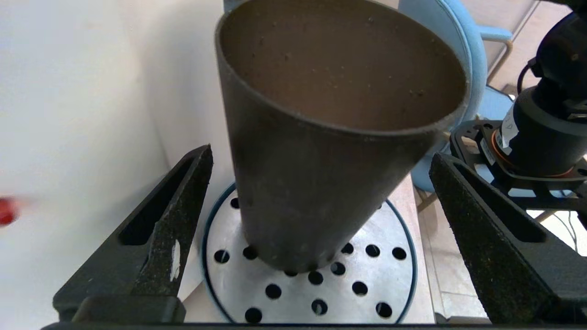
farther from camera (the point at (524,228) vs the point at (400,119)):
point at (400,119)
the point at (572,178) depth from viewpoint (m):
0.34
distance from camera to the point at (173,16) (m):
0.10
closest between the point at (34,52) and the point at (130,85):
point at (34,52)
